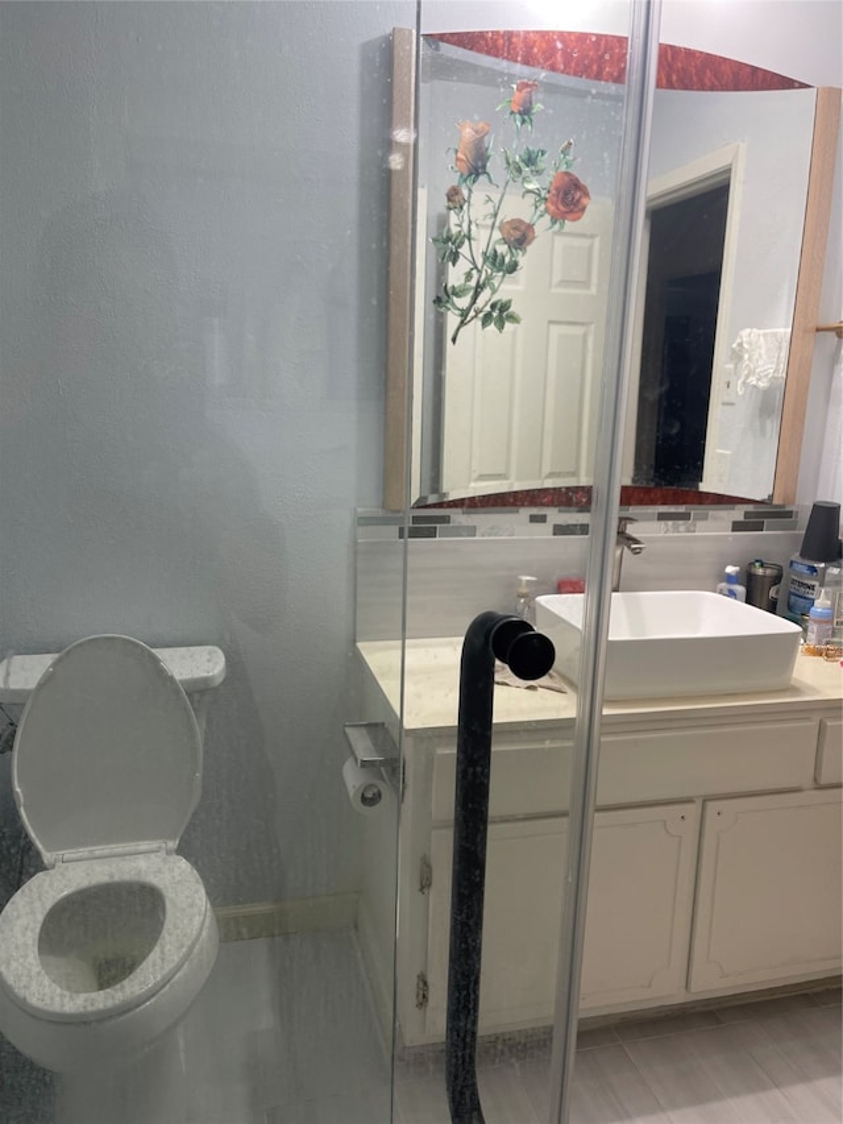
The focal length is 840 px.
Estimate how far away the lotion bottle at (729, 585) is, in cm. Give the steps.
Endpoints: (732, 565), (732, 599)
Physical size ≈ 8.1 cm
Apparent size = 599 − 565 = 34 px
Distance from the camera = focal length × physical size ÷ apparent size = 840 × 8.1 ÷ 34 = 200.1 cm
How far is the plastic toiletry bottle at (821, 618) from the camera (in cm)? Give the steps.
Endpoints: (821, 589), (819, 647)
Physical size ≈ 13.1 cm
Apparent size = √((821 − 819)² + (647 − 589)²) = 58 px
Distance from the camera = focal length × physical size ÷ apparent size = 840 × 13.1 ÷ 58 = 189.7 cm
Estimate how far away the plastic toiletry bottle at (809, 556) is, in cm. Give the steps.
Endpoints: (838, 504), (790, 621)
Physical size ≈ 29.7 cm
Apparent size = √((838 − 790)² + (621 − 504)²) = 126 px
Distance from the camera = focal length × physical size ÷ apparent size = 840 × 29.7 ÷ 126 = 198.0 cm
